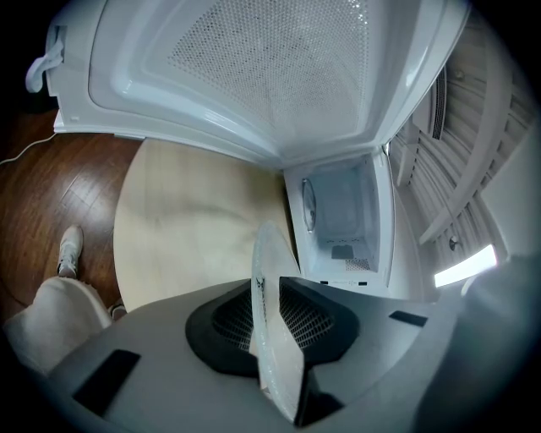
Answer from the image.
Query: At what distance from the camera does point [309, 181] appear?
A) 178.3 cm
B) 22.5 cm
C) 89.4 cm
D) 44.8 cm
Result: D
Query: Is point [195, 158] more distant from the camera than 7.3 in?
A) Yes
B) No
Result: B
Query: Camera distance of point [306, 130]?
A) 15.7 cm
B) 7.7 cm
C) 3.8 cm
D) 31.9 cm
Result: A
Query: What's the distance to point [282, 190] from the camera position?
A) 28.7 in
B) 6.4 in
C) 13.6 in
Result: C
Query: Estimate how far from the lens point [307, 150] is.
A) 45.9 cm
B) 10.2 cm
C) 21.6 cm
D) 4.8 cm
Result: C
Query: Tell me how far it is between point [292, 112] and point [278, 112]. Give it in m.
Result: 0.017 m
